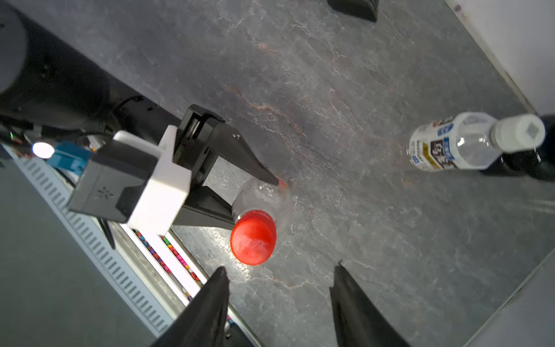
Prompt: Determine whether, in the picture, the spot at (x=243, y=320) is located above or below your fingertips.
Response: In the picture, the spot at (x=243, y=320) is below the fingertips.

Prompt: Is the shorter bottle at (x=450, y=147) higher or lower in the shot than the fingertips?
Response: In the shot, the shorter bottle at (x=450, y=147) appears higher than the fingertips.

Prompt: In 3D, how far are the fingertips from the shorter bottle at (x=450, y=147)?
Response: Around 24.2 cm, I'd say.

